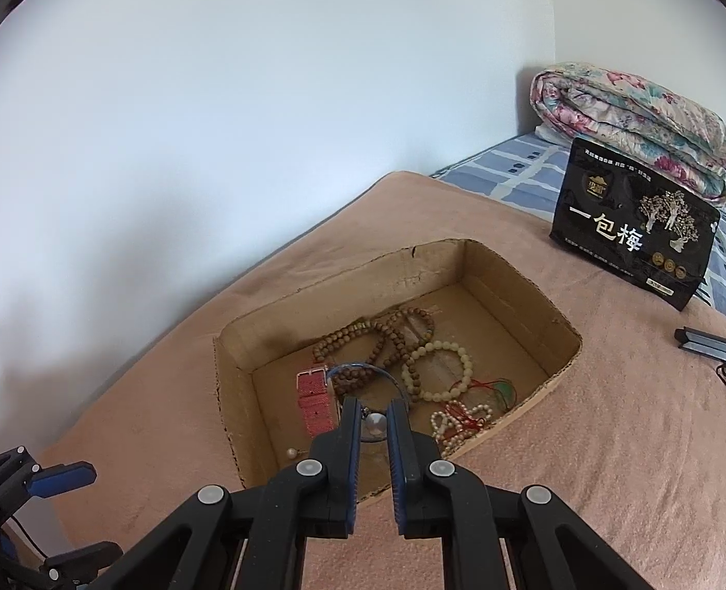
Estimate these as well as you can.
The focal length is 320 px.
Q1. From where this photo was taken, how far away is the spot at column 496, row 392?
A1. 23.8 cm.

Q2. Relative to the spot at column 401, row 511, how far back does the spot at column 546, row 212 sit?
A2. 40.0 cm.

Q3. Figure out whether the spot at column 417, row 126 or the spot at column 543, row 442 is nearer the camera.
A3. The spot at column 543, row 442.

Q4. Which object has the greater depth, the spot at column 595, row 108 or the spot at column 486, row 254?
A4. The spot at column 595, row 108.

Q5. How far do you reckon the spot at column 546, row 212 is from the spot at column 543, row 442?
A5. 40.4 cm.

